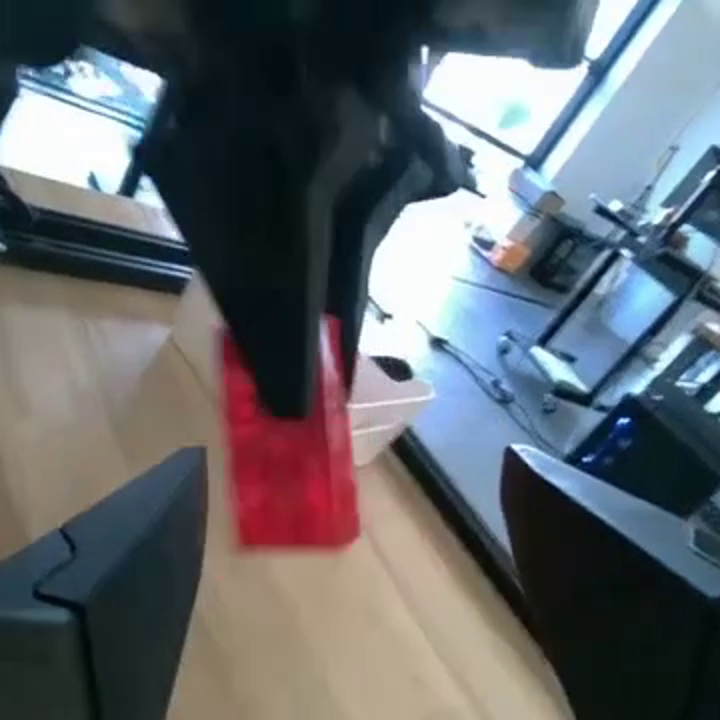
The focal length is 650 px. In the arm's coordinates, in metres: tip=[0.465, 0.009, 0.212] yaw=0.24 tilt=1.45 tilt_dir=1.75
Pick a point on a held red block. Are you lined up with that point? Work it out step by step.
Held red block: at (289, 445)
Spot straight below the gripper: below the picture
Error right in the picture ~ -0.003 m
Error up in the picture ~ 0.037 m
Picture right, in the arm's axes = (cos(yaw), sin(yaw)) = (cos(0.24), sin(0.24)) = (0.971, 0.238)
Picture up, in the arm's axes = (-sin(yaw), cos(yaw)) = (-0.238, 0.971)
Move = error right * picture right + error up * picture up = -0.003 * (0.971, 0.238) + 0.037 * (-0.238, 0.971) = (-0.012, 0.035) m
Goal = tip + move = (0.465, 0.009) + (-0.012, 0.035) = (0.453, 0.044) m
Distance to move = sqrt((-0.012)**2 + 0.035**2) = 0.037 m
Lined up (within 0.02 m)? 0.037 >= 0.02, so no
